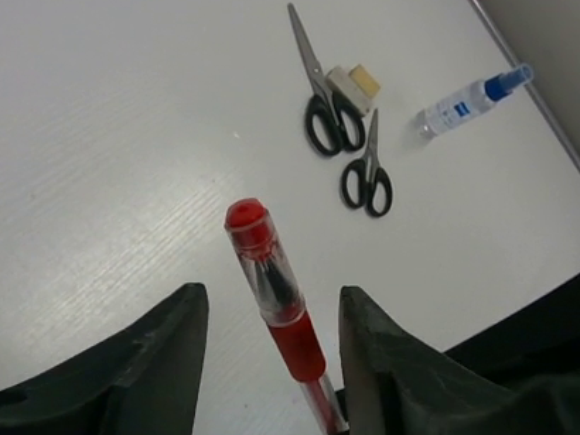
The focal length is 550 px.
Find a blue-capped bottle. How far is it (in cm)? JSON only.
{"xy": [474, 103], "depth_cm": 52.7}
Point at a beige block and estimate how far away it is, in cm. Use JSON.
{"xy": [362, 86], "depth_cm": 55.3}
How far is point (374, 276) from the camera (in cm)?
52.6
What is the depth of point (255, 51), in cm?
50.4
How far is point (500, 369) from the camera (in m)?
0.170
